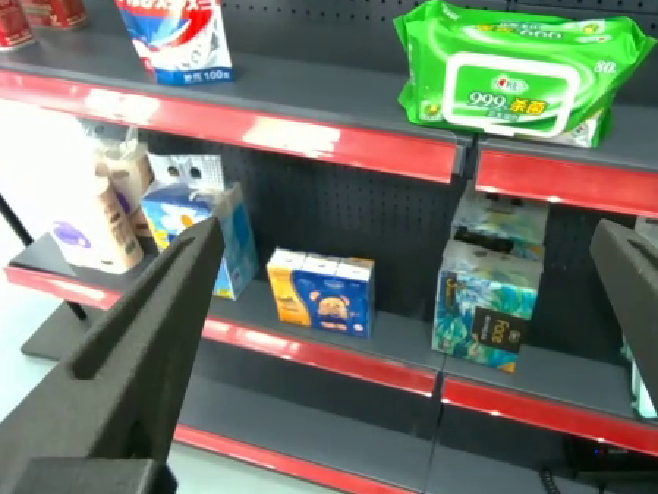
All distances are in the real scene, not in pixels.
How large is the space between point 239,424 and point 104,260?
42.7cm

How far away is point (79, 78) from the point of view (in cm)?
60.5

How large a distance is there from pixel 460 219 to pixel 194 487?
0.816 m

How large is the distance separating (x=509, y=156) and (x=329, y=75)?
0.250m

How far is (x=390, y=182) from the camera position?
85.6 centimetres

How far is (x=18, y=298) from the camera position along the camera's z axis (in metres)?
1.494

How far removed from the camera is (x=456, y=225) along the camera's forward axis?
0.683 meters

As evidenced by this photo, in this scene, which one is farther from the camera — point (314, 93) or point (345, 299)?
point (345, 299)

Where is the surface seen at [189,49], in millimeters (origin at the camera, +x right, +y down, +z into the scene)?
(-153, -222, 561)

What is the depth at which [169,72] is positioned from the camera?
0.578 meters

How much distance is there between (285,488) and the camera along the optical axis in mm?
1024

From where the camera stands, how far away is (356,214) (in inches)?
36.34

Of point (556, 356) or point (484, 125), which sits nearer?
point (484, 125)

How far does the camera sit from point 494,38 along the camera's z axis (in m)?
0.407

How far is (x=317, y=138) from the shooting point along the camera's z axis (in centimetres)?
51.3

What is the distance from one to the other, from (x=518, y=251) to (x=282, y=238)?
0.470 m

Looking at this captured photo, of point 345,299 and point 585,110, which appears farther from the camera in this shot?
point 345,299

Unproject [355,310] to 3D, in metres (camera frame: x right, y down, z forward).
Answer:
(0.043, 0.096, 0.724)

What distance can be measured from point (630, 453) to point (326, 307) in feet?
2.287

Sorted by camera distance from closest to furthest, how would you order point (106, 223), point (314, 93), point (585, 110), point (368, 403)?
point (585, 110) < point (314, 93) < point (106, 223) < point (368, 403)

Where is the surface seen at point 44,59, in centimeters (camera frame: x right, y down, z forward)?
(-35.7, -23.8, 65.0)

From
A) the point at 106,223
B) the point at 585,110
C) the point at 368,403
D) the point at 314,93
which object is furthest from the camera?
the point at 368,403

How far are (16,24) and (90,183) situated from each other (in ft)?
0.777
